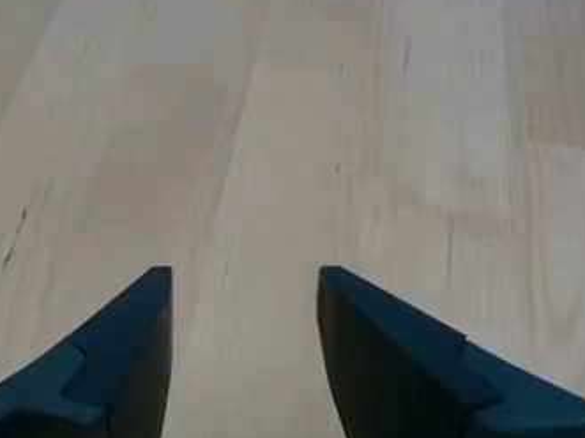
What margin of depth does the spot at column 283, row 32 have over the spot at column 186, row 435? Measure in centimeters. 7.6 cm
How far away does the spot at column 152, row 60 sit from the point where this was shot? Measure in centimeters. 22.0 cm
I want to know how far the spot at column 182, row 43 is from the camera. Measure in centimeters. 22.6 cm
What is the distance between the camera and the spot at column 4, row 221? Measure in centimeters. 18.1 cm
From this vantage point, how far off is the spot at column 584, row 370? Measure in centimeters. 17.2 cm
